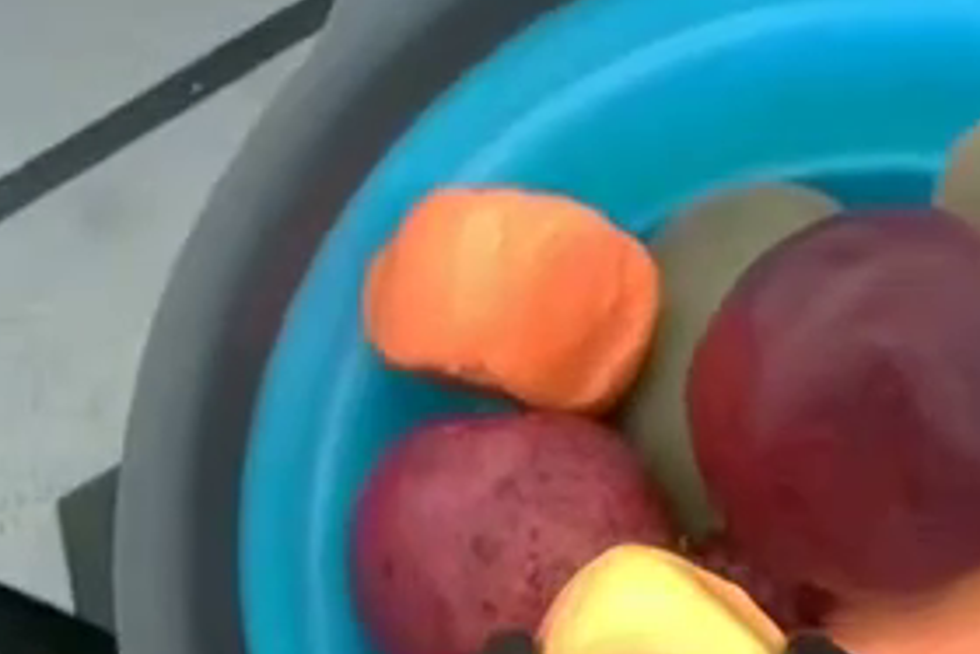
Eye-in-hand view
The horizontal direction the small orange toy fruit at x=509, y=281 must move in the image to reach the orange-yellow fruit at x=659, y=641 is right.
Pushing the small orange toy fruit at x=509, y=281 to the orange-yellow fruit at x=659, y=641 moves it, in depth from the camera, closer
